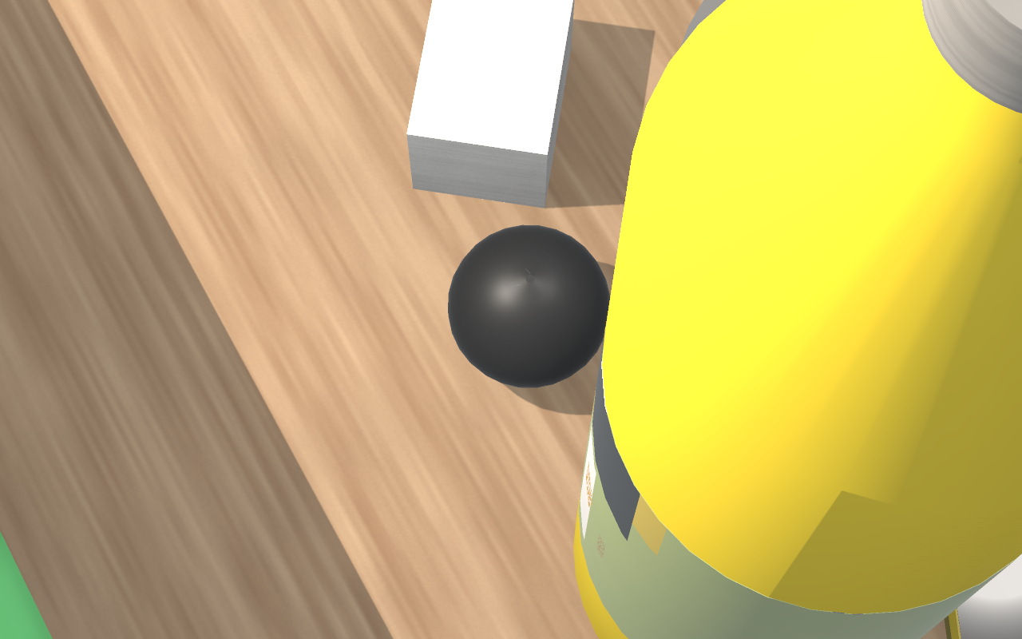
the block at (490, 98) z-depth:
498 mm
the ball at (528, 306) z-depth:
475 mm
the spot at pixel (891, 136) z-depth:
229 mm
